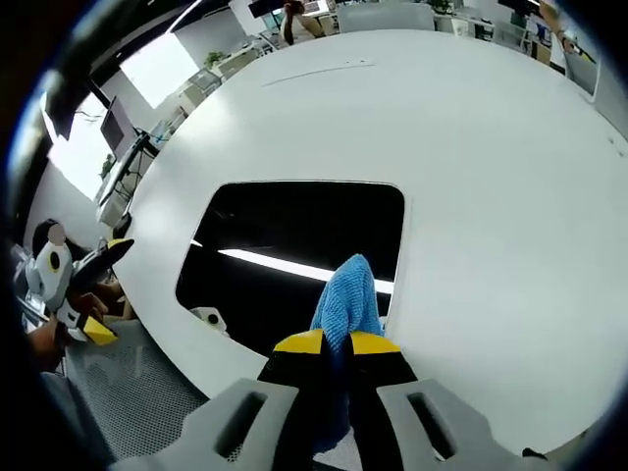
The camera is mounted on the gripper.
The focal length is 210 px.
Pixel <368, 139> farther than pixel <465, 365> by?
10.9 cm
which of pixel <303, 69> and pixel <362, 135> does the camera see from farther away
Pixel <303, 69>
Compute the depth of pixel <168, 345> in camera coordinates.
17.0 cm
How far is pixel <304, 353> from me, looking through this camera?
7.8 cm
